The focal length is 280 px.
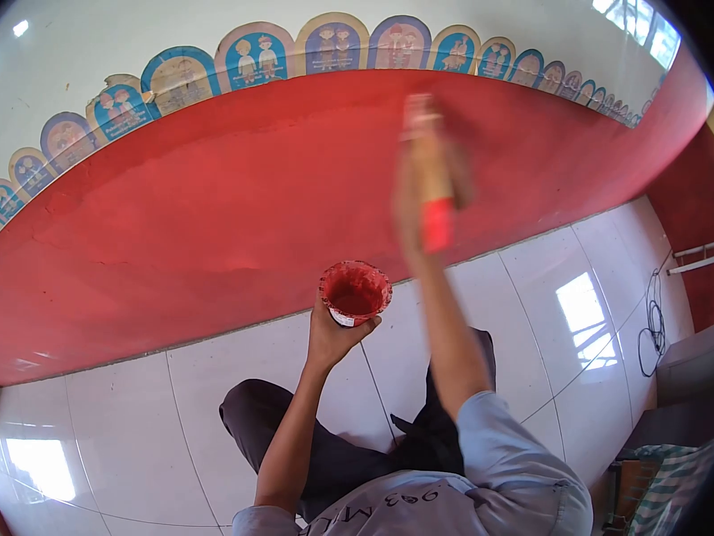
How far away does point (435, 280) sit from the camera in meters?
0.324

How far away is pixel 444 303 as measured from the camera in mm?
322

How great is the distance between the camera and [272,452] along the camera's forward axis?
322 mm

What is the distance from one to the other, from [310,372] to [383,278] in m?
0.166

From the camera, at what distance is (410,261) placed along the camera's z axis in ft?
1.077

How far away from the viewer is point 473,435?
0.252 meters

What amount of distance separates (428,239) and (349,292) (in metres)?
0.235

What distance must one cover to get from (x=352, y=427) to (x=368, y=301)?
0.460 metres

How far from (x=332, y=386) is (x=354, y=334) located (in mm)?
435

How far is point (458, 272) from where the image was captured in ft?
2.966

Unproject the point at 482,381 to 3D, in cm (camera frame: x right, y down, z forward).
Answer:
(17.2, 15.0, 32.2)

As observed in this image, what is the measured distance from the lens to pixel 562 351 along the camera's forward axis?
821 mm

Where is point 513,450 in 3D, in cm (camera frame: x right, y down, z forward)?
(16.4, 17.9, 19.9)

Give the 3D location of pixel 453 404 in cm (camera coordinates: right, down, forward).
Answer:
(14.0, 18.9, 33.8)

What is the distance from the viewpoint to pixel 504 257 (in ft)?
3.102

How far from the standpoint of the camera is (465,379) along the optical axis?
0.328 m
